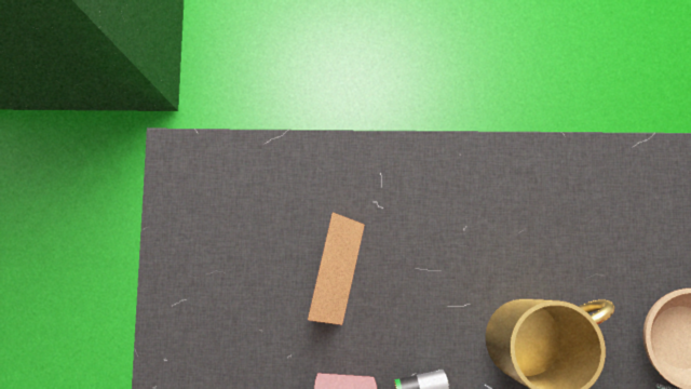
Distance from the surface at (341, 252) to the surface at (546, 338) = 9 inches
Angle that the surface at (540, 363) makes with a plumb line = 90 deg
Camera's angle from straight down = 9 deg
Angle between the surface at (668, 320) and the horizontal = 0 deg
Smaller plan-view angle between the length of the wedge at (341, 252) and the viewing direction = 12 deg
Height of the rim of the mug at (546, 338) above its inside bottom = 4 inches
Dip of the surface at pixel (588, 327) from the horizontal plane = 89 deg
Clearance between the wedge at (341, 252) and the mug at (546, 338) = 6 inches
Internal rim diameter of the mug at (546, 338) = 3 inches
